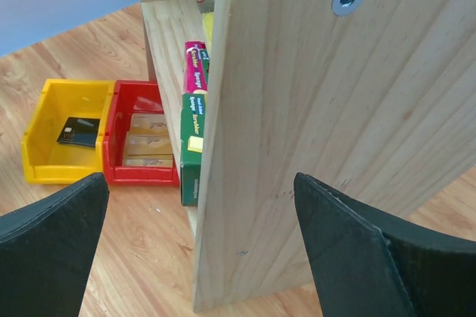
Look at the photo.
Q1. Please say distance from gripper finger tip until the yellow bin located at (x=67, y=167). Answer in millimeters.
A1. 395 mm.

